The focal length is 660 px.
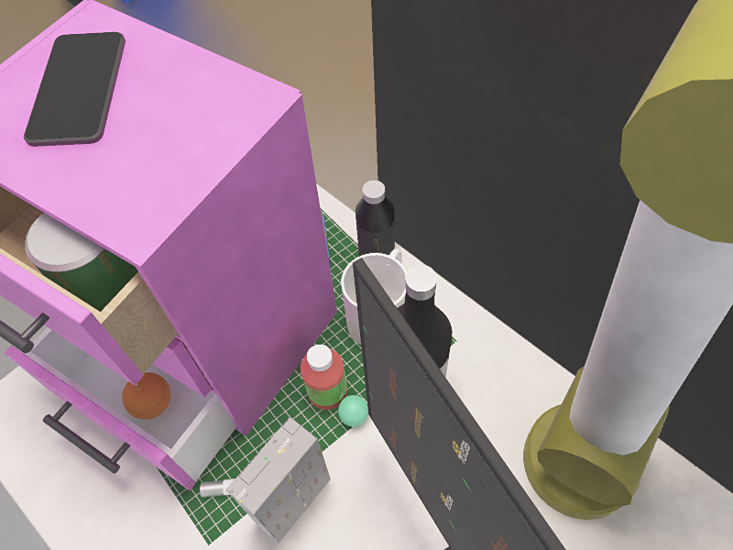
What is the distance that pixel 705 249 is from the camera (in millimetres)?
389

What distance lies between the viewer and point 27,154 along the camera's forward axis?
57.7 centimetres

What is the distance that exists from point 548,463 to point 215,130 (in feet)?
1.629

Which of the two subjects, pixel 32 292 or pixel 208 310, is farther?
pixel 208 310

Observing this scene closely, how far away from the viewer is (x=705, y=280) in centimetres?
41.2

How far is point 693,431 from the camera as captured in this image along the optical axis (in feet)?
3.975

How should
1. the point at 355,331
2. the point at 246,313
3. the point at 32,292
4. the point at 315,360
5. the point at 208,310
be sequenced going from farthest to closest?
1. the point at 355,331
2. the point at 315,360
3. the point at 246,313
4. the point at 208,310
5. the point at 32,292

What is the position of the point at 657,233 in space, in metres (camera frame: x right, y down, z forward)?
(0.180, -0.026, 0.408)

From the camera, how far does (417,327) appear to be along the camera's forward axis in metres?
0.681

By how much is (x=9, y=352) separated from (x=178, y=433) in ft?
0.741

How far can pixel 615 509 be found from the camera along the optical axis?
77.2 centimetres

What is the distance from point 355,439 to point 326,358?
5.25 inches

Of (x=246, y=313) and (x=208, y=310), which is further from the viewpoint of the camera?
(x=246, y=313)

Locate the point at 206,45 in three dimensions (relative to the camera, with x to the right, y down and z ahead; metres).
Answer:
(-0.652, -0.936, 2.693)

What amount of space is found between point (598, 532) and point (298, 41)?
233.8 cm

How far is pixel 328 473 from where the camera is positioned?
31.81 inches

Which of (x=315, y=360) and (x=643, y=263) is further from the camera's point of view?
(x=315, y=360)

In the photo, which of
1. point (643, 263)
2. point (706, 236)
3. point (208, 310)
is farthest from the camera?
point (208, 310)

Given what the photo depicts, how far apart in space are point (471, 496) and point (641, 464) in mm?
286

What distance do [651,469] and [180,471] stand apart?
57.7 centimetres

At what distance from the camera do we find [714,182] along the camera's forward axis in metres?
0.328

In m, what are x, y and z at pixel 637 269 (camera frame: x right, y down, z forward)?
(0.183, -0.003, 0.446)

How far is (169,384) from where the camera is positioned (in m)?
0.897
